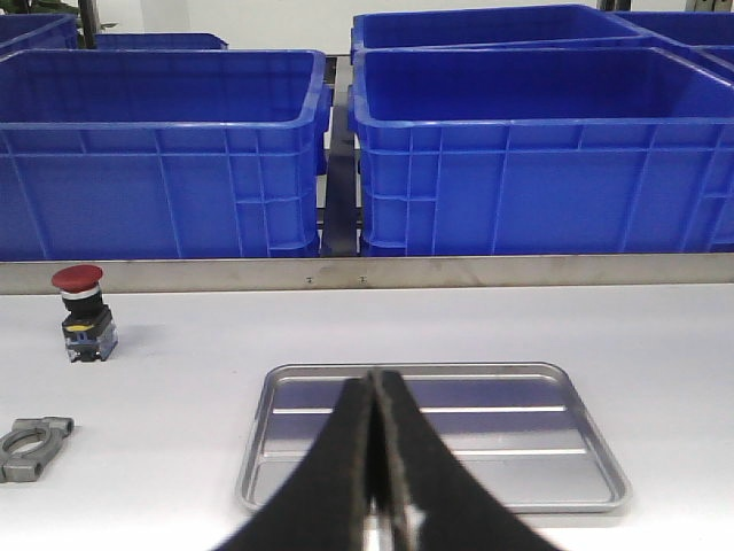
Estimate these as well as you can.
Which word, left or right, makes 'the grey metal clamp is not to the ___ of the gripper' false from the camera's view?
left

If the image is split into two equal columns numbered 0 and 1 from the left, which holds the tray at pixel (516, 421), column 0 or column 1?
column 1

Which border of the frame, left or right, lies furthest from the tray at pixel (516, 421)?
left

To measure how far the grey metal clamp is from the gripper, holding the tape's zero end at the grey metal clamp, which way would the tape run as seen from the camera, right or left?
right

